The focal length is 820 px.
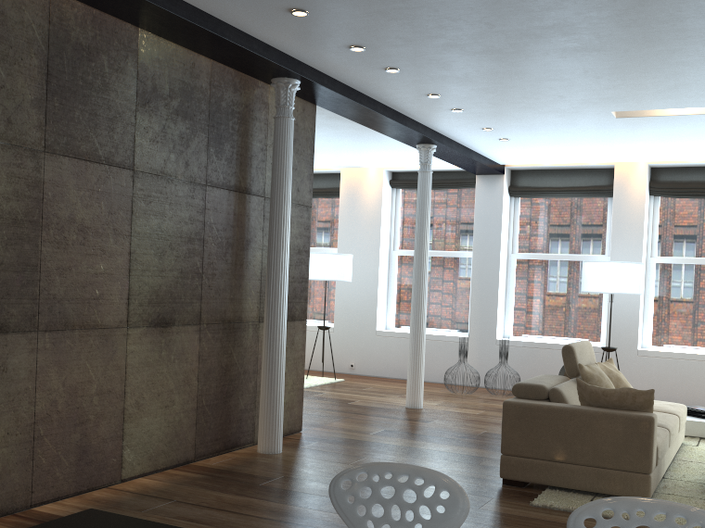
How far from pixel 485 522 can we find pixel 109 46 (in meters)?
3.62

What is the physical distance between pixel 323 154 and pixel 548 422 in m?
6.08

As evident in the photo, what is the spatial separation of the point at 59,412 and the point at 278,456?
1.95 metres

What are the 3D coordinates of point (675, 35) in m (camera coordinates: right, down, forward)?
(2.03, -1.43, 5.19)

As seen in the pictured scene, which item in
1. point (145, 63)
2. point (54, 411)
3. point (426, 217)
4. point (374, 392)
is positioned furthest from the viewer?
point (374, 392)

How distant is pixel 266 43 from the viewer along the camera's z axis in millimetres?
5821

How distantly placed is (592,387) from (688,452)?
2138 millimetres

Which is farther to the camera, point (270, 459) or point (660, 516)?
point (270, 459)

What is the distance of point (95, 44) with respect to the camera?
4.98 metres

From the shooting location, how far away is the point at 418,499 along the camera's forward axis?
2.27 m

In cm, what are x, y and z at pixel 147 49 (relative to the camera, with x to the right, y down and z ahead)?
(-132, -138, 538)

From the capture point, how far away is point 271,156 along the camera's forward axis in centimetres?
672

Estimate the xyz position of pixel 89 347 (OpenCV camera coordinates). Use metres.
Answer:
(-1.59, 0.51, 4.98)

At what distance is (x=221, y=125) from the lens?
6108 mm

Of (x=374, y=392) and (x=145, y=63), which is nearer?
(x=145, y=63)

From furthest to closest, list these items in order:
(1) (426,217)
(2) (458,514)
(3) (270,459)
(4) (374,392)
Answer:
(4) (374,392)
(1) (426,217)
(3) (270,459)
(2) (458,514)

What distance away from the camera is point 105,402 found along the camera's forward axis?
5.11 m

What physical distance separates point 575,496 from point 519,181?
6.57 metres

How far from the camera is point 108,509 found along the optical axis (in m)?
4.67

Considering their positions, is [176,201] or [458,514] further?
[176,201]

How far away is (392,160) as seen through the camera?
36.1 ft

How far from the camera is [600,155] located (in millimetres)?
9757

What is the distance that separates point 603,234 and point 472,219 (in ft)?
5.99
